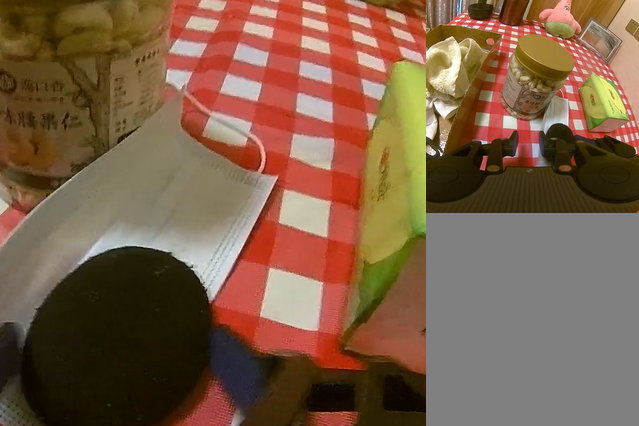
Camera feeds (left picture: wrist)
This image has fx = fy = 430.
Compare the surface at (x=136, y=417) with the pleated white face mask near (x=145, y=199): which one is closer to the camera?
The surface at (x=136, y=417).

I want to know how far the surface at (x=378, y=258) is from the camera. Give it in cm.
Approximately 15.3cm.

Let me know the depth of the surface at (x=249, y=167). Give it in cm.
Approximately 24.4cm.

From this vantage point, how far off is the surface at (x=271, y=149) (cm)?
Approximately 25.9cm.

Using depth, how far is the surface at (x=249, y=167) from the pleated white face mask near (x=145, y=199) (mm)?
Approximately 67mm.

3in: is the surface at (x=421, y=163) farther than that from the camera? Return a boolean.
True

